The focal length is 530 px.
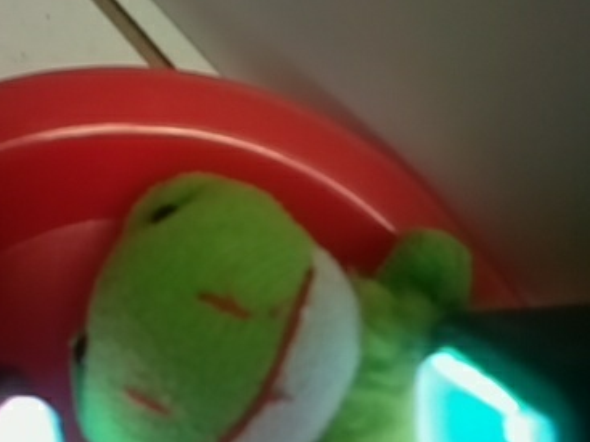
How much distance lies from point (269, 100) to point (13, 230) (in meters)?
0.039

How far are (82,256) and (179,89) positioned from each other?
27mm

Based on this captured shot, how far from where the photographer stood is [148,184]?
0.238 feet

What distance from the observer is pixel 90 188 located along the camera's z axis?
0.232ft

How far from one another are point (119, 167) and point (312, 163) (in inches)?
1.04

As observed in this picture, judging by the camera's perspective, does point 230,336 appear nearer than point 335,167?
Yes

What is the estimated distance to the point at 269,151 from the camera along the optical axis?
2.83 inches

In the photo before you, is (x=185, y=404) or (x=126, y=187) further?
(x=126, y=187)

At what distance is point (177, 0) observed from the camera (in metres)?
0.091

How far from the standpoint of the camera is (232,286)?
53 millimetres

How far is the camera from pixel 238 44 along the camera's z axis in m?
0.090

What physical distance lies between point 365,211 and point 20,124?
1.83 inches

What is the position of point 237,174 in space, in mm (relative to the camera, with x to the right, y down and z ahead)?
(-8, -6, 72)

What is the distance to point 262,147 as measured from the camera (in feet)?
0.235

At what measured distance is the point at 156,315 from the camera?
5.3cm

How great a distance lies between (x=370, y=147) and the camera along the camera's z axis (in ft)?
0.257

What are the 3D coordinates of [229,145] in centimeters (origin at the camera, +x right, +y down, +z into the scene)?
(-0.9, -1.0, 7.0)

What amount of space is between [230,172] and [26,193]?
0.027 meters

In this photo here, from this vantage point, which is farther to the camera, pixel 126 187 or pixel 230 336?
pixel 126 187

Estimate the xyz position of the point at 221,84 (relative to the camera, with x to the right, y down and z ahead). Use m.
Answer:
(-0.010, -0.019, 0.072)
